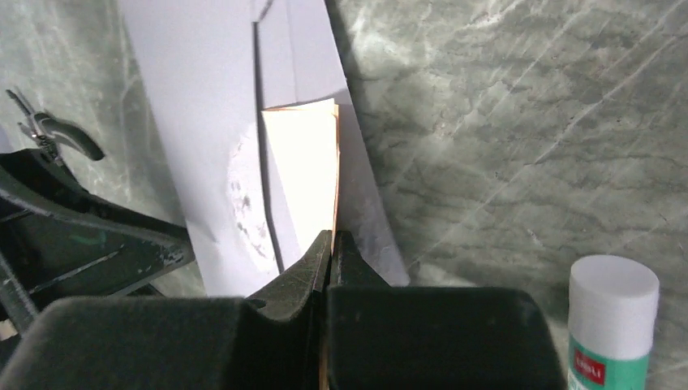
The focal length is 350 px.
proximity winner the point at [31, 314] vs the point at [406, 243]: point at [406, 243]
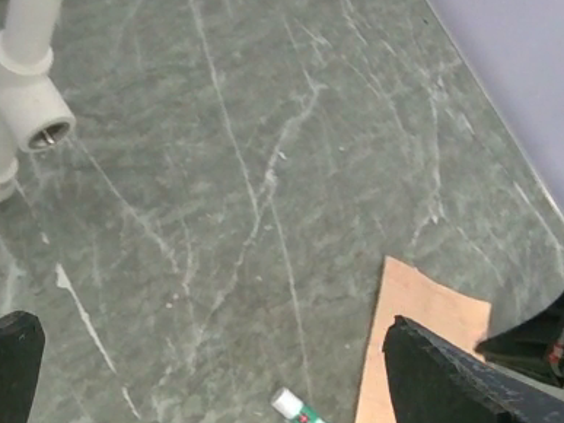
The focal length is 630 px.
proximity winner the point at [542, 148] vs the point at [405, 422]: point at [405, 422]
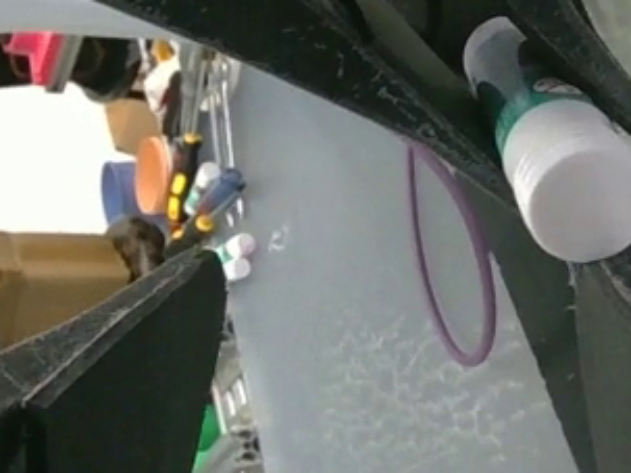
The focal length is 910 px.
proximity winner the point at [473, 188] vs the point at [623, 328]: point at [623, 328]
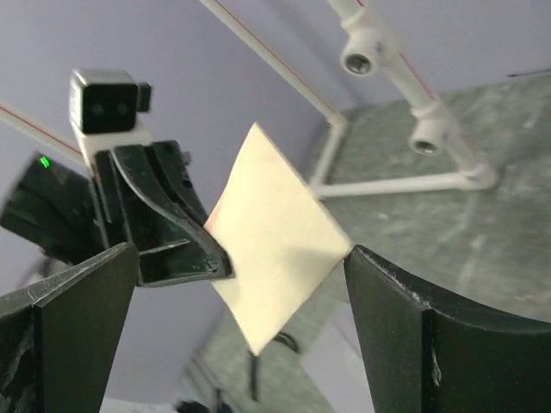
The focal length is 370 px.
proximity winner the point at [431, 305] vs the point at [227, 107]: point at [431, 305]
